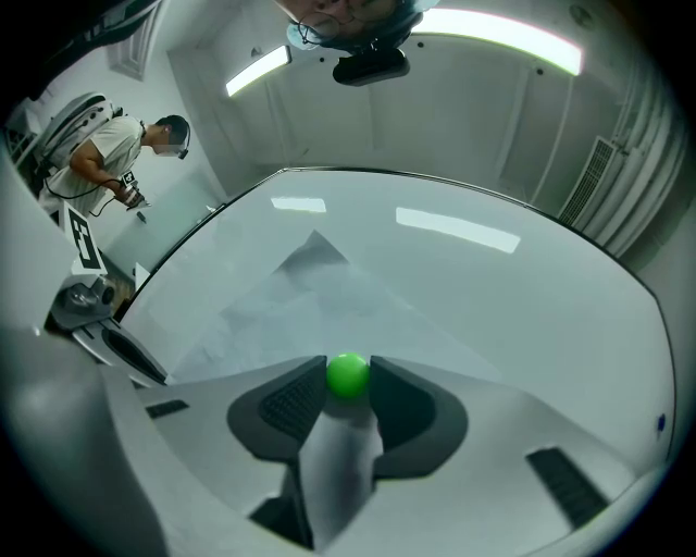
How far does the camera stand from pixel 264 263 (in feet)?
0.61

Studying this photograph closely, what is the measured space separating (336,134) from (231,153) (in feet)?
6.63

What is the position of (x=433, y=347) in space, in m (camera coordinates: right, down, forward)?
(0.061, 0.051, 0.108)

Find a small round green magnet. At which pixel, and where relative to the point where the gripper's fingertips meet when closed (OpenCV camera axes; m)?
(349, 374), offset (0.007, 0.011, -0.007)

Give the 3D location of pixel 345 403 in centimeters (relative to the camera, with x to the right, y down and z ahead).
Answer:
(-0.3, 8.3, 9.3)

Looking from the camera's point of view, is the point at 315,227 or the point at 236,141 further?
the point at 236,141

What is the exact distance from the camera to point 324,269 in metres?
0.17

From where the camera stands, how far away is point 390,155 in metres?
1.57

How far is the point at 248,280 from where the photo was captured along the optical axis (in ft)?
0.57

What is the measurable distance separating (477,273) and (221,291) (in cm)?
28.6

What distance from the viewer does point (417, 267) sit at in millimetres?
154

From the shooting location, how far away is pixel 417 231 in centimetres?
18.7

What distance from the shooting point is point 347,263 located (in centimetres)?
16.8

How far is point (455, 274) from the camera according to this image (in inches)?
5.62

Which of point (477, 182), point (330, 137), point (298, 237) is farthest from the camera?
point (330, 137)

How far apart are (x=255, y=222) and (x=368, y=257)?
0.715 feet

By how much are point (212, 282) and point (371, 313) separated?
20.7 cm

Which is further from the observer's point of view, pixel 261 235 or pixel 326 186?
pixel 326 186
